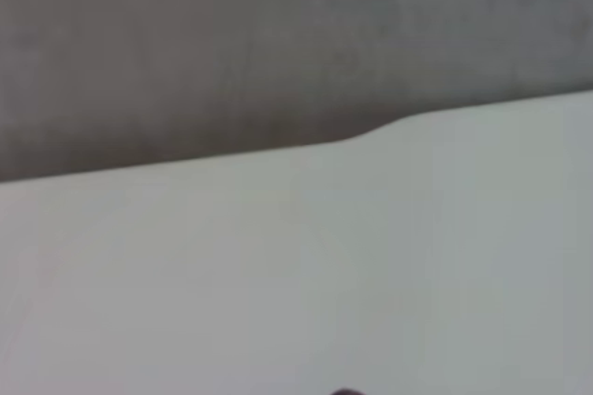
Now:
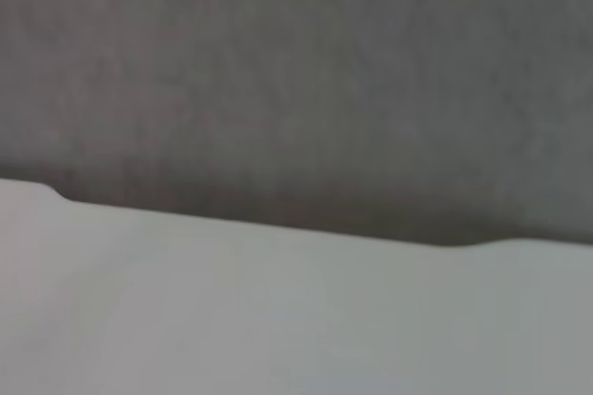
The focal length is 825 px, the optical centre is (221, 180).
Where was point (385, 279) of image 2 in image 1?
[283, 185]
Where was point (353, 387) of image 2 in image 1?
[260, 296]
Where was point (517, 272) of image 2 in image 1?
[409, 147]
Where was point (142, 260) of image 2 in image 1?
[38, 227]
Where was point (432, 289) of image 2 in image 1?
[329, 183]
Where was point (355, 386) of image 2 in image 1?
[262, 294]
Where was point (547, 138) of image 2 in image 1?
[411, 6]
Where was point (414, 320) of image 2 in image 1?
[314, 217]
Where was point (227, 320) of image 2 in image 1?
[129, 264]
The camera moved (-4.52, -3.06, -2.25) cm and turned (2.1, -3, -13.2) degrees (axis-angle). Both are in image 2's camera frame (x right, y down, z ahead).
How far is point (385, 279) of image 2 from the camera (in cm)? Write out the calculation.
In image 1: (283, 185)
Lens distortion: small
Without the rotation = (283, 185) rotated by (-2.1, 3, 13.2) degrees = (320, 234)
Parallax in x = 320 - 385 = -65 px
Pixels from centre = 320 - 221 = 99 px
Depth = (focal length * move right - pixels from centre * move ahead) / parallax = (825 * (-4.52) - 99 * (-2.25)) / (-65) = (-3729 - (-222.75)) / (-65) = -3506.25 / (-65) = 53.9 cm
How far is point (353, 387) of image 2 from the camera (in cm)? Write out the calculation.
In image 1: (260, 296)
Lens distortion: small
Without the rotation = (260, 296) rotated by (-2.1, 3, 13.2) degrees = (272, 338)
Parallax in x = 272 - 353 = -81 px
Pixels from centre = 272 - 221 = 51 px
Depth = (focal length * move right - pixels from centre * move ahead) / parallax = (825 * (-4.52) - 51 * (-2.25)) / (-81) = (-3729 - (-114.75)) / (-81) = -3614.25 / (-81) = 44.6 cm
